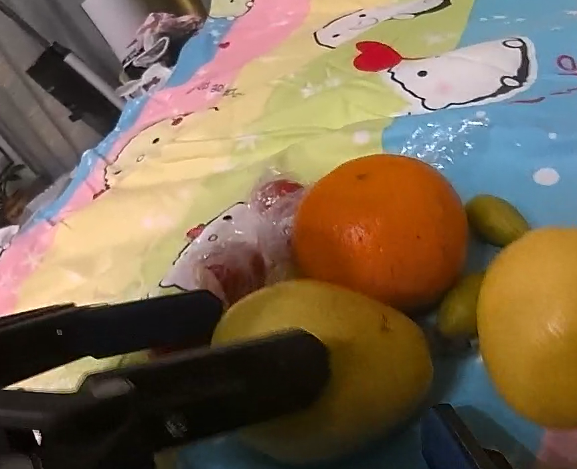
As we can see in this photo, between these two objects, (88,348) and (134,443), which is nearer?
(134,443)

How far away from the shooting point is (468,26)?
0.34 m

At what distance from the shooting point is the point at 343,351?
10.2 cm

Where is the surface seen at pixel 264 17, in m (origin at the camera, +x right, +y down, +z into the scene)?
(-0.037, -0.339, 0.579)

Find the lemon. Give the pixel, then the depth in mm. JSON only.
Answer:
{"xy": [561, 329], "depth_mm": 83}

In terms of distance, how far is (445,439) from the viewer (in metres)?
0.09

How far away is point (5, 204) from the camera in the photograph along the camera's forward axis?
1.96 m

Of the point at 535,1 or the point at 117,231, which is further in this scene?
the point at 535,1

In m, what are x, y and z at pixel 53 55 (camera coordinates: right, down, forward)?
(-0.779, -0.637, 1.142)

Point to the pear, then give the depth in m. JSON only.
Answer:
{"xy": [357, 376], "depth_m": 0.100}

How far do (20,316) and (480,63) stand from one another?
30.3 cm

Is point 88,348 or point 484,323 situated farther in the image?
point 88,348

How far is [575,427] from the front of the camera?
0.262 ft

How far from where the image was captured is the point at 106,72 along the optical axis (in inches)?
55.53

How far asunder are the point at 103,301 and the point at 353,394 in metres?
0.20

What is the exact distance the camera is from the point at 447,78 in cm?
25.6

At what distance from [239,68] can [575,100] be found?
0.38m

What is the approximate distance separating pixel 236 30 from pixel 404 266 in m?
0.57

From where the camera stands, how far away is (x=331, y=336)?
0.341 feet
